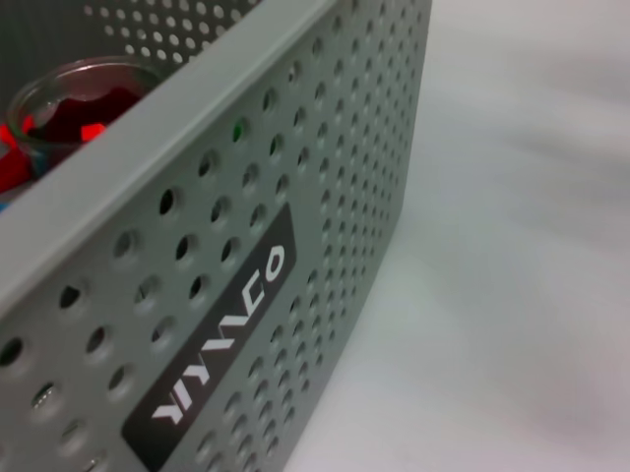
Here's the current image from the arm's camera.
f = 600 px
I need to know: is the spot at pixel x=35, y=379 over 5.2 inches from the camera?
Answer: No.
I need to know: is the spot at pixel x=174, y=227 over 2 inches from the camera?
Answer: Yes.
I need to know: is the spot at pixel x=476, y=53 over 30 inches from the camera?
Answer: No.
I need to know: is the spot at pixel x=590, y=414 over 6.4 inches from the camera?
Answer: Yes.
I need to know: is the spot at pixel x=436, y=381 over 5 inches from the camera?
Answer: Yes.
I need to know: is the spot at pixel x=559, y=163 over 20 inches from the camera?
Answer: No.
